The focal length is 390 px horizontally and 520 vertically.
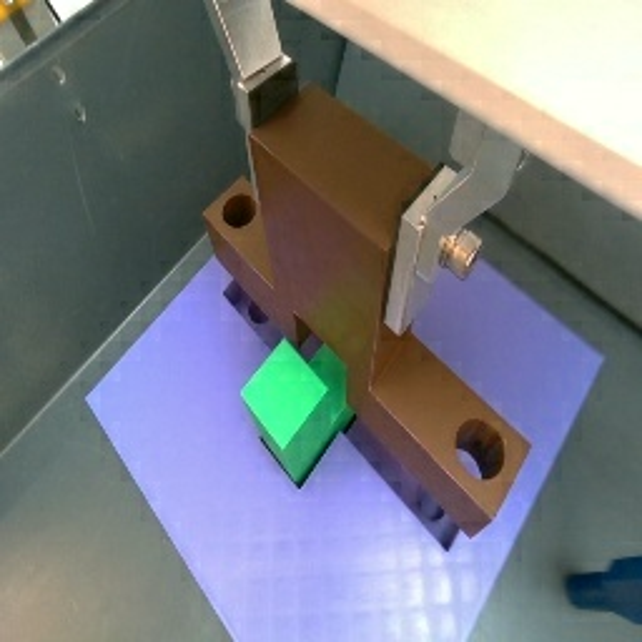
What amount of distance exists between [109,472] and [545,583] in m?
0.299

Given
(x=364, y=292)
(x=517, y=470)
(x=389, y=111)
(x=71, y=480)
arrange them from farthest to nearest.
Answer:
(x=389, y=111) > (x=71, y=480) > (x=517, y=470) > (x=364, y=292)

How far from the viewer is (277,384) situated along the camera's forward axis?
7.23 inches

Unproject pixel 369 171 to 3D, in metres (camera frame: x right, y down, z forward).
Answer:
(0.018, -0.035, 0.124)

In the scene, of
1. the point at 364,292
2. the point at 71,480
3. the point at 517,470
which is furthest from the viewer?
the point at 71,480

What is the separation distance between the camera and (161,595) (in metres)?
0.251

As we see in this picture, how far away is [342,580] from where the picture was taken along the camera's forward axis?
20.2 centimetres

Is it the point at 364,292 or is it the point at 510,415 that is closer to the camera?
the point at 364,292

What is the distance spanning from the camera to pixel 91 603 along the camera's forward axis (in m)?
0.252

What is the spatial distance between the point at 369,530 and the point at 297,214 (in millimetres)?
139

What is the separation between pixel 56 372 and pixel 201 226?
145 millimetres

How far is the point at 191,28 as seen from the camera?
0.284 m

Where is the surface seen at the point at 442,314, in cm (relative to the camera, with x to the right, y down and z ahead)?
(8.3, -0.3, 25.3)

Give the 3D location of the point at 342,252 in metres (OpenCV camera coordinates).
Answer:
(0.009, -0.017, 0.128)

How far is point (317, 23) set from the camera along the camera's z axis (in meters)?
0.354

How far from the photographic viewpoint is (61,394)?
0.306m

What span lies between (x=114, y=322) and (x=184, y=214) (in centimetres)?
8.9

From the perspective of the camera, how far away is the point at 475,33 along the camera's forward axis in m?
0.065

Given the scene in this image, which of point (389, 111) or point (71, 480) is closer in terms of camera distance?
point (71, 480)

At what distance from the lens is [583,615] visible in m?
0.235

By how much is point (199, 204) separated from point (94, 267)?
0.094 meters

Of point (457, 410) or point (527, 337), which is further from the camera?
point (527, 337)

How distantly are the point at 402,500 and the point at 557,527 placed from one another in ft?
0.366
